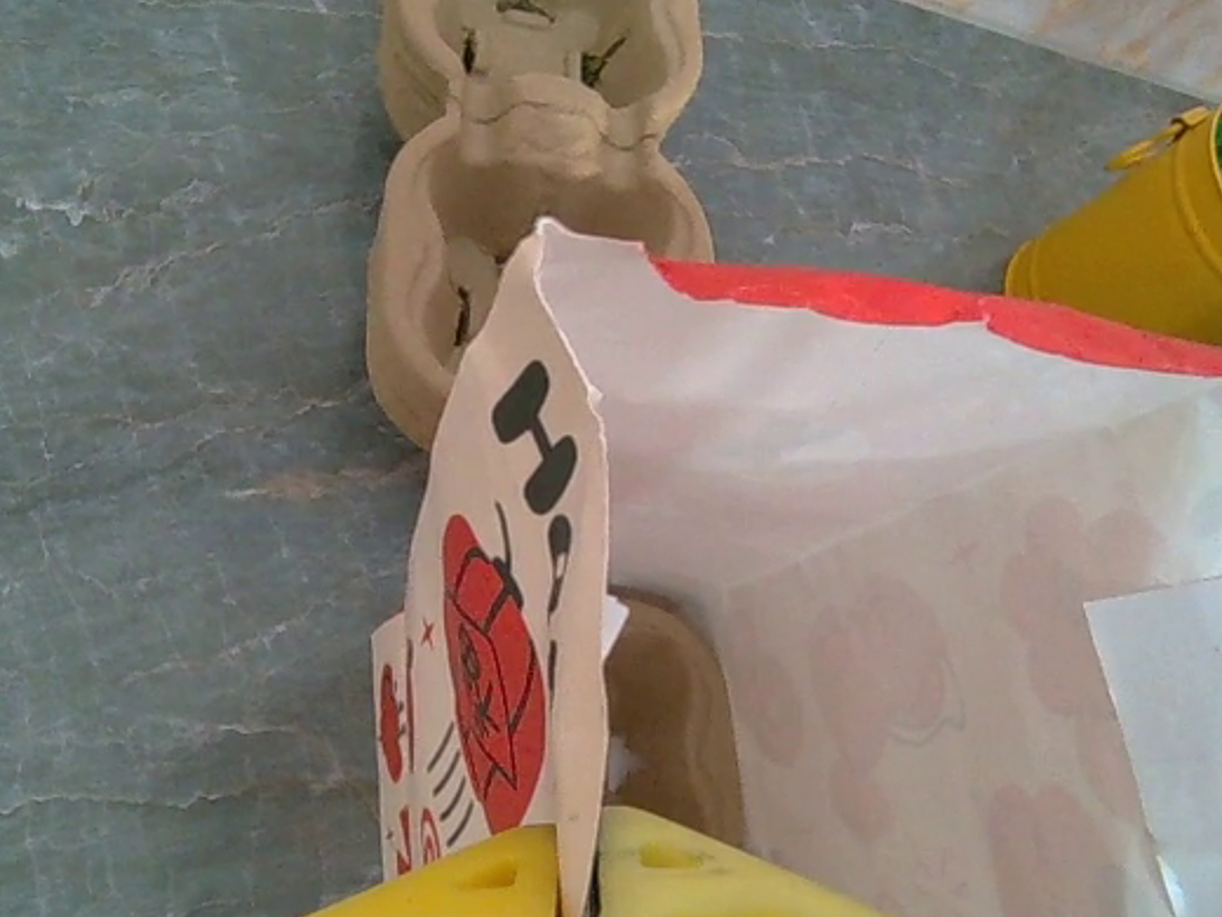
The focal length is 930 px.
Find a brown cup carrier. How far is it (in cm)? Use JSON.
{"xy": [583, 41], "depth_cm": 35.6}
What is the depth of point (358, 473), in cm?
33.5
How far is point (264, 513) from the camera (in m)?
0.320
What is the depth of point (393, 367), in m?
0.272
